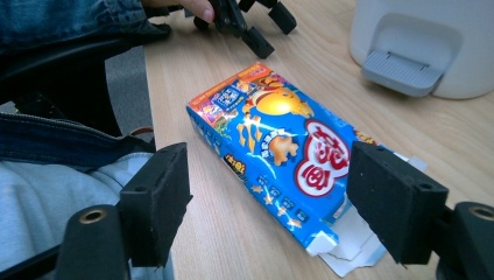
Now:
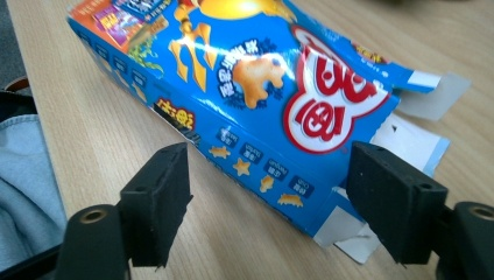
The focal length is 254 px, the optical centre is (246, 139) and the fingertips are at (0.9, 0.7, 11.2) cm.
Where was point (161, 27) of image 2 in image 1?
[234, 115]
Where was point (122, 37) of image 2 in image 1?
[213, 119]
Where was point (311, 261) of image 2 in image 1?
[306, 268]
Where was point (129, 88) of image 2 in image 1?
[211, 145]
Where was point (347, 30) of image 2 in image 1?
[360, 117]
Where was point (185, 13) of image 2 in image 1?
[248, 108]
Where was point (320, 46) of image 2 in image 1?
[327, 132]
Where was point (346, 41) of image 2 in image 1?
[350, 127]
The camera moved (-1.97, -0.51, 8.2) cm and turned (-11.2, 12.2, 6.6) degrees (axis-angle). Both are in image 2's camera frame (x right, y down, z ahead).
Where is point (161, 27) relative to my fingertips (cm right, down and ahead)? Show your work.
Same point in image 1: (234, 115)
Lens distortion: small
Without the rotation = (234, 115) rotated by (11.2, -12.2, -6.6) degrees = (171, 66)
Disparity in y = 66 − 27 = 39 px
Pixels from centre = 66 − 139 = -73 px
Depth = (focal length × move down − pixels from centre × move ahead) ÷ disparity = (254 × (-0.51) − (-73) × 8.2) ÷ 39 = (-129.54 − (-598.6)) ÷ 39 = 469.06 ÷ 39 = 12.0 cm
Right of the camera = (x − centre x) × depth ÷ focal length = (161 − 246) × 12.0 ÷ 254 = -4.0 cm
Down from the camera = (y − centre y) × depth ÷ focal length = (27 − 139) × 12.0 ÷ 254 = -5.3 cm
Offset = (right, down, depth) − fingertips = (-4.0, -5.3, 12.0) − (0.9, 0.7, 11.2) = (-4.9, -6.0, 0.8) cm
Between the fingers? no
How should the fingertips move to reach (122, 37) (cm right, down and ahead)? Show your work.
Same point in image 1: (213, 119)
Lens distortion: small
Without the rotation = (213, 119) rotated by (11.2, -12.2, -6.6) degrees = (148, 73)
Disparity in y = 73 − 37 = 36 px
Pixels from centre = 73 − 139 = -66 px
Depth = (focal length × move down − pixels from centre × move ahead) ÷ disparity = (254 × (-0.51) − (-66) × 8.2) ÷ 36 = (-129.54 − (-541.2)) ÷ 36 = 411.66 ÷ 36 = 11.4 cm
Right of the camera = (x − centre x) × depth ÷ focal length = (122 − 246) × 11.4 ÷ 254 = -5.6 cm
Down from the camera = (y − centre y) × depth ÷ focal length = (37 − 139) × 11.4 ÷ 254 = -4.6 cm
Offset = (right, down, depth) − fingertips = (-5.6, -4.6, 11.4) − (0.9, 0.7, 11.2) = (-6.5, -5.3, 0.2) cm
Between the fingers? no
